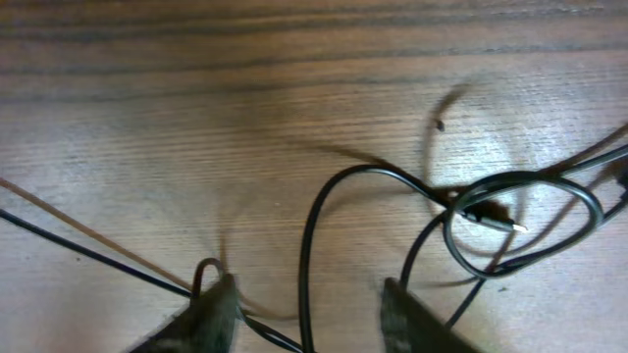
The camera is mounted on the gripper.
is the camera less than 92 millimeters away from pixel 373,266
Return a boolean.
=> False
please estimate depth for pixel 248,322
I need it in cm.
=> Close to 20.1 centimeters.
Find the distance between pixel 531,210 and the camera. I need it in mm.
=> 144 millimeters.
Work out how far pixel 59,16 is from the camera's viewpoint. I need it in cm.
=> Depth: 10.3 centimeters.
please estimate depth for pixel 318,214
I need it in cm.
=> 14.8 centimeters.
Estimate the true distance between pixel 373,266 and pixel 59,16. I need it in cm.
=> roughly 16.5 centimeters
